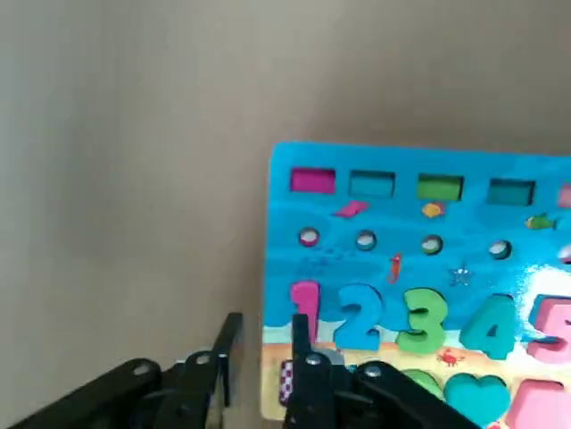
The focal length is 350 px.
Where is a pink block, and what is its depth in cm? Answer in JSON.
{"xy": [554, 316], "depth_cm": 19.2}
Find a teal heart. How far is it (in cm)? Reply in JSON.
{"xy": [483, 399], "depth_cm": 20.3}
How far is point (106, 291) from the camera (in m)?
0.216
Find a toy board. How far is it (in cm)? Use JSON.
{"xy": [423, 259], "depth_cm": 19.4}
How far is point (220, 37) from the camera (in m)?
0.184
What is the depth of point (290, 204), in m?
0.194
